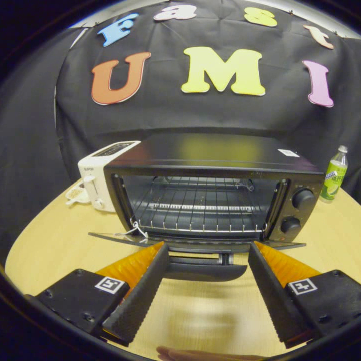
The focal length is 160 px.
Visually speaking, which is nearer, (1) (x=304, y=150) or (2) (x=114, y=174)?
(2) (x=114, y=174)

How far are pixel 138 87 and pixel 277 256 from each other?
77.8 cm

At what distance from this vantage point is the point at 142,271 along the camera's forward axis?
0.315 feet

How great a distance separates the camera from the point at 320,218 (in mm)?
301

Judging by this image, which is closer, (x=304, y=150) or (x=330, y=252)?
(x=330, y=252)

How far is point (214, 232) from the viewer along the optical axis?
279 millimetres

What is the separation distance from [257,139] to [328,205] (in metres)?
0.327

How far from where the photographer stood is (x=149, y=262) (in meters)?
0.111

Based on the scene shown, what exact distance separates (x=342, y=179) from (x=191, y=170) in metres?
0.456

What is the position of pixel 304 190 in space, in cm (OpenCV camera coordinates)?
(17.3, 1.4, 18.5)

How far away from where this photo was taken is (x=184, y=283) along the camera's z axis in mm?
223

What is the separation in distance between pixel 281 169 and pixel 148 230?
25.9 cm

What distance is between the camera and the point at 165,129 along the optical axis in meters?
0.643

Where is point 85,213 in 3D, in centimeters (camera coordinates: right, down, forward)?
(-29.4, 10.7, 43.2)

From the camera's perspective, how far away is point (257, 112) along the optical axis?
56.2 centimetres

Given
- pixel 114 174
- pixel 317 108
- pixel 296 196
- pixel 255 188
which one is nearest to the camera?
pixel 296 196

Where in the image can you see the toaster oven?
[212, 190]

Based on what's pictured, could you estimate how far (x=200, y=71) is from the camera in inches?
21.34
